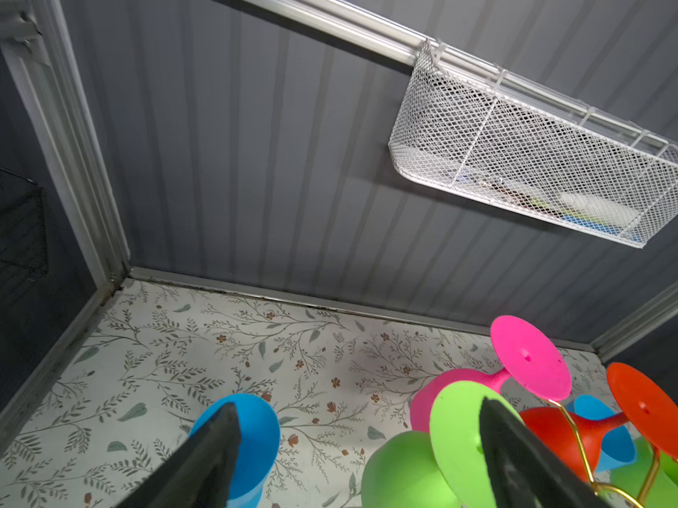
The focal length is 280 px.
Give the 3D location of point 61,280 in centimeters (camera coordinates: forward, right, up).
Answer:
(48.4, -43.5, -3.9)

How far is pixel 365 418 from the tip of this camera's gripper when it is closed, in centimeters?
43.4

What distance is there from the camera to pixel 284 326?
1.842 ft

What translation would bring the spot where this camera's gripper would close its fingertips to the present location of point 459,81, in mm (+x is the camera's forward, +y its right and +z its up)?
(170, 109, 206)

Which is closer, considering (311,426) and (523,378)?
(523,378)

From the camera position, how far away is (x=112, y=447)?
0.384 metres

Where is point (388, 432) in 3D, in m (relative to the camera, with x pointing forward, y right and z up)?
(0.466, 0.084, -0.277)

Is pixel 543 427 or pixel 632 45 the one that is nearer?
pixel 543 427

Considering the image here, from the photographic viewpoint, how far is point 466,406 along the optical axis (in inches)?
7.61

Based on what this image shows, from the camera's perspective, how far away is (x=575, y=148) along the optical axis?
0.310 meters

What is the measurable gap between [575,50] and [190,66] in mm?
495

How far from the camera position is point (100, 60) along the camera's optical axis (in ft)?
1.252

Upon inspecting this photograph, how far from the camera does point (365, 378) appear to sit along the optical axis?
1.719 feet

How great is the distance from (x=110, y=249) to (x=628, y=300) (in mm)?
1132

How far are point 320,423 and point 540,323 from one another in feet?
2.030

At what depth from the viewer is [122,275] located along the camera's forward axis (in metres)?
0.581

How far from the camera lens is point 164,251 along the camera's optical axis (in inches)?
22.89

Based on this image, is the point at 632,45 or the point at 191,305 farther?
the point at 191,305

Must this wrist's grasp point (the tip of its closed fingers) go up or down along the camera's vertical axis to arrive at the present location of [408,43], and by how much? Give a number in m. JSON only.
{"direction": "up", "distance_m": 0.288}

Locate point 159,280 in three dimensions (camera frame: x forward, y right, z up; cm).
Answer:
(57.5, -34.0, -4.8)

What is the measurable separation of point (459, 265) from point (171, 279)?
0.582m

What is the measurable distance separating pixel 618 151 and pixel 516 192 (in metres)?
0.106

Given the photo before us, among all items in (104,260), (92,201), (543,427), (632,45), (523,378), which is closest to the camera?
(523,378)

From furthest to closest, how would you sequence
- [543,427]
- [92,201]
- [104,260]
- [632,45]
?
[104,260]
[92,201]
[632,45]
[543,427]

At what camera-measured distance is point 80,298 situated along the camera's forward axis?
53.3 cm

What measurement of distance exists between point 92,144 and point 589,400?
0.822 metres

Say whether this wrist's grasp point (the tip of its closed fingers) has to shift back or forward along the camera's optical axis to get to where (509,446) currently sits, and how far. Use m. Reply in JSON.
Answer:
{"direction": "back", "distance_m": 0.021}
